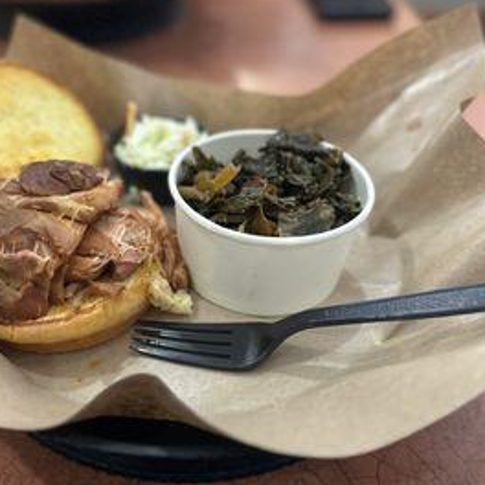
The width of the white ramekin at (x=263, y=256) is 8.2 cm.
The distance of the black plastic fork at (x=397, y=307) from the black bowl at (x=87, y=15) is about 38.2 cm.
The distance separating the white ramekin at (x=263, y=256) and the sesame-free bun at (x=67, y=318) is roughly 9.0 cm.
From the look of it, the sesame-free bun at (x=67, y=318) is 42.3 cm from the camera.
